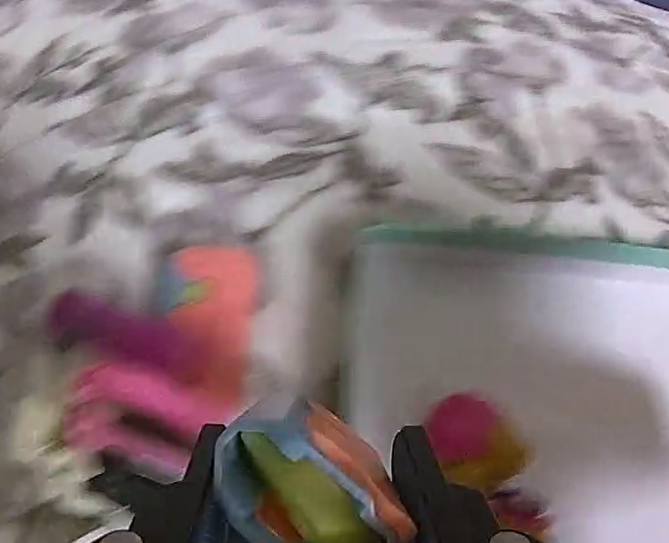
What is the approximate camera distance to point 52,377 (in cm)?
21.7

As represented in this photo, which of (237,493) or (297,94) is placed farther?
(297,94)

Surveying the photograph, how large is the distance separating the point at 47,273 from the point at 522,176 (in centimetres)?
24.1

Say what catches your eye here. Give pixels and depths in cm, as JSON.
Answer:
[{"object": "blue-and-orange toy", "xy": [315, 506], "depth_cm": 8.9}]

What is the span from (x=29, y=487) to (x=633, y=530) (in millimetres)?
265

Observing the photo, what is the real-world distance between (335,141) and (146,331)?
5.41 inches

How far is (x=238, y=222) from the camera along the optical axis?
0.25 m

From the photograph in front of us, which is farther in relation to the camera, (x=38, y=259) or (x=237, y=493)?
(x=38, y=259)

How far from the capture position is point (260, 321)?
9.30 inches

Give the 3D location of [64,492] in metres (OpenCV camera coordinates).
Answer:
(-0.111, 0.090, 0.198)

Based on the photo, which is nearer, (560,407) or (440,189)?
(560,407)

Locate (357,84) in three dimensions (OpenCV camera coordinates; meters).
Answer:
(0.013, -0.102, 0.293)

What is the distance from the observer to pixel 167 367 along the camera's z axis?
0.641 feet

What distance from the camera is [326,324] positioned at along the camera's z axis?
238 mm

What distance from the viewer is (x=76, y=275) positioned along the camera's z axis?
0.778 feet

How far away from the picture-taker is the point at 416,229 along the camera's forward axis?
227mm

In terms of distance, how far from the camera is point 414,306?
242 mm

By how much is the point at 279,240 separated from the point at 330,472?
0.555ft
